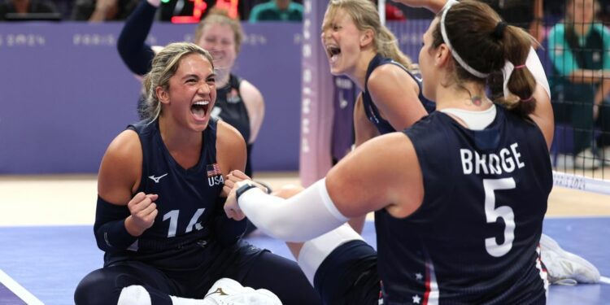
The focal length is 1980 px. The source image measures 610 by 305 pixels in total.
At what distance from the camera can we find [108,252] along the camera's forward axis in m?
7.71

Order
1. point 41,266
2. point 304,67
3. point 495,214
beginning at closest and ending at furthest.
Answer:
point 495,214
point 41,266
point 304,67

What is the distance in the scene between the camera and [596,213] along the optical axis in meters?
14.6

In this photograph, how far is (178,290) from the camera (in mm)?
7711

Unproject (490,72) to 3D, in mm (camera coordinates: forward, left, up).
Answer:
(5535, -517, 223)

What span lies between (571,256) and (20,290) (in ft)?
8.77

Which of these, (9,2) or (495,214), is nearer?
(495,214)

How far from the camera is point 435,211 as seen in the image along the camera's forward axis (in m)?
5.23

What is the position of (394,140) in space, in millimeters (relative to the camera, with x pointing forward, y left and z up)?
(5152, -231, 32)

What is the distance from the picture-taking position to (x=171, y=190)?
751cm

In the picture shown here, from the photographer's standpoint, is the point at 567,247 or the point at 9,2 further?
the point at 9,2

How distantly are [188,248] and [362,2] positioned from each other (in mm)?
3008

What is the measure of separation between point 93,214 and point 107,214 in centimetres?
730

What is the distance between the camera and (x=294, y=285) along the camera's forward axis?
7.89m

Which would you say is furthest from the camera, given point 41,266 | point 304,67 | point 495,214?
point 304,67

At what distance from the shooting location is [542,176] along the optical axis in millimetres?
5602

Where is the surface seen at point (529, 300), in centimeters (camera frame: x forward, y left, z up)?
(563, -64, -42)

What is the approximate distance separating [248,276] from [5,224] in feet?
19.6

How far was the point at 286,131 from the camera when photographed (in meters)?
19.6

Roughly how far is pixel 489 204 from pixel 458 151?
18 centimetres

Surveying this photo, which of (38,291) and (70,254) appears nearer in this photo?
(38,291)

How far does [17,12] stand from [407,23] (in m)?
4.34

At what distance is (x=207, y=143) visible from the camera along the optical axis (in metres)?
7.80
